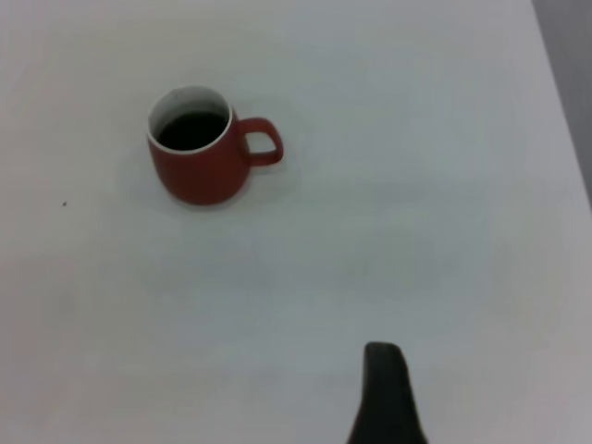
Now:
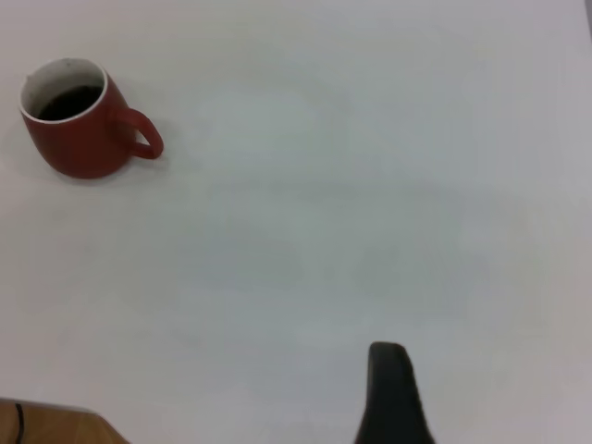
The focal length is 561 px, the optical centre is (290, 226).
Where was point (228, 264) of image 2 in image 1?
[208, 291]
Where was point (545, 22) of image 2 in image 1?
[491, 16]
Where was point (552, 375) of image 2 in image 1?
[535, 362]
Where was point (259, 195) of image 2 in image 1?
[231, 219]
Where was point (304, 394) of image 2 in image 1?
[297, 412]
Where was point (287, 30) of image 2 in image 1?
[241, 51]
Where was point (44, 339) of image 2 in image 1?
[33, 391]
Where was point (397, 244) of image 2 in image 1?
[372, 252]
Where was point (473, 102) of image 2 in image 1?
[429, 102]
